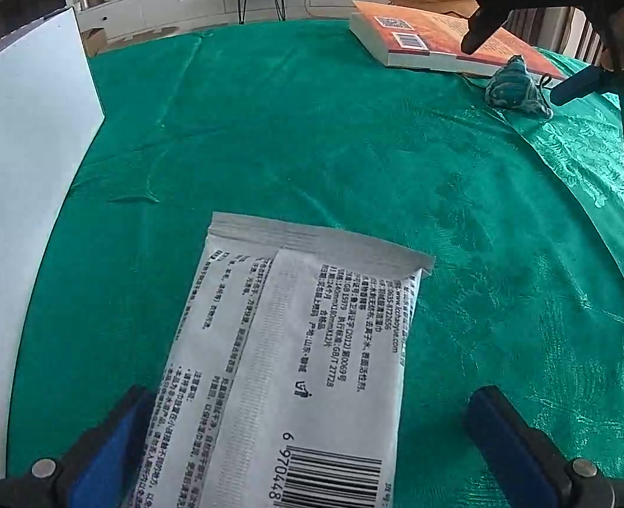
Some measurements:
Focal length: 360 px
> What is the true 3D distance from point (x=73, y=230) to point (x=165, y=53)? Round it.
27 cm.
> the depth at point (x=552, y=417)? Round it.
10 cm.
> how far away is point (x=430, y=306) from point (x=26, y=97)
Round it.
22 cm.
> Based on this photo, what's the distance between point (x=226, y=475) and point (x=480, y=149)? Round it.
22 cm.
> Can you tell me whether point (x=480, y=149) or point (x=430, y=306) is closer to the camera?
Point (x=430, y=306).
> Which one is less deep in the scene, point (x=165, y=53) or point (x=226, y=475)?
Point (x=226, y=475).
